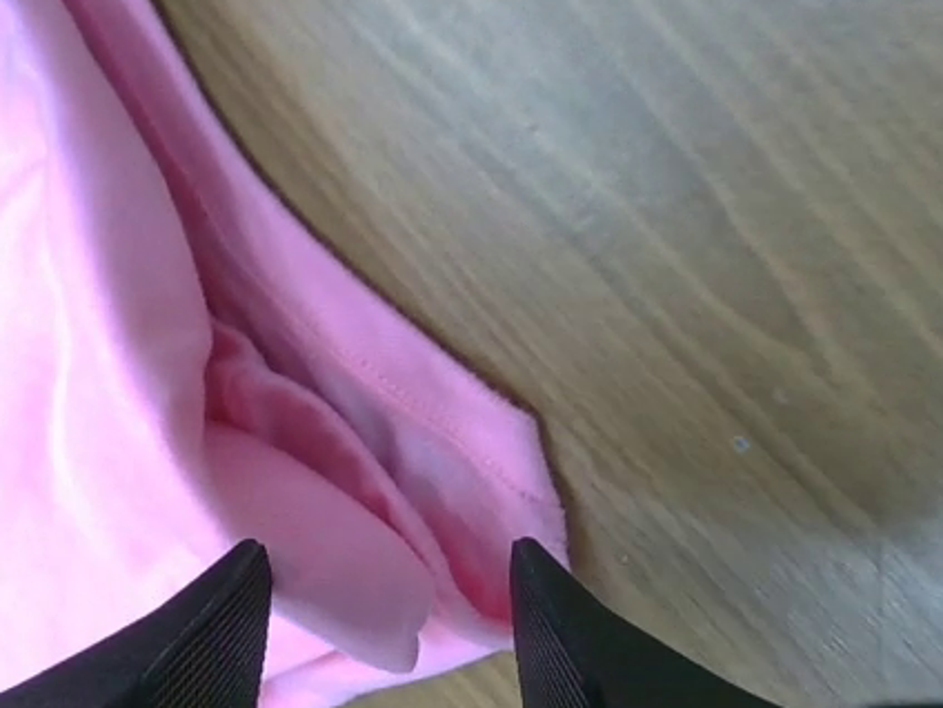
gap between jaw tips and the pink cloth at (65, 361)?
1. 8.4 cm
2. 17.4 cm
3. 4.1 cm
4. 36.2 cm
1
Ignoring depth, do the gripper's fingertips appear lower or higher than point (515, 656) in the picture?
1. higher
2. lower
1
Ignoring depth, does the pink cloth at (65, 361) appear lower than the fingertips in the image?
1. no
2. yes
1
